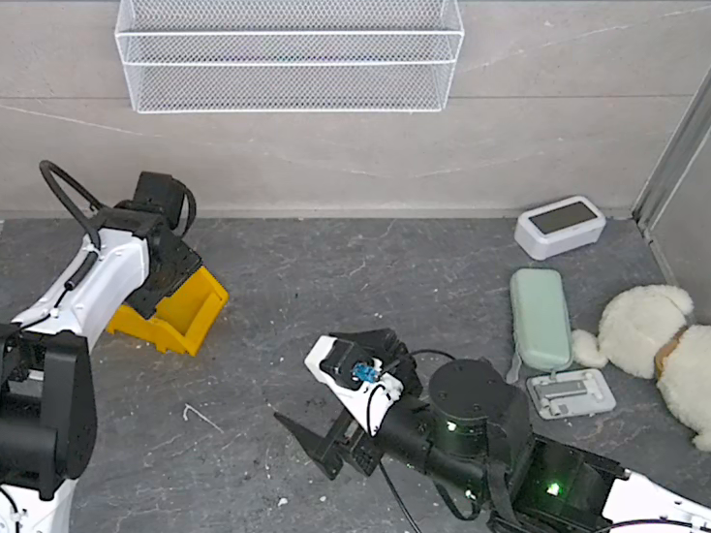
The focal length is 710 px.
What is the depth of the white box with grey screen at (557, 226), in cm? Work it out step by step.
Physical size ≈ 15.6 cm
Edge pixels: (514, 240), (600, 212)
Apparent size = √((600 − 514)² + (240 − 212)²) = 90 px
Distance = focal length × physical size ÷ apparent size = 710 × 15.6 ÷ 90 = 123.1 cm
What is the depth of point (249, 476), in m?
0.93
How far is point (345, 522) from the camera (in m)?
0.89
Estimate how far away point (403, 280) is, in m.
1.15
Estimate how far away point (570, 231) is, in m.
1.16
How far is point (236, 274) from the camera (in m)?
1.15
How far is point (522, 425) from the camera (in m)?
0.53
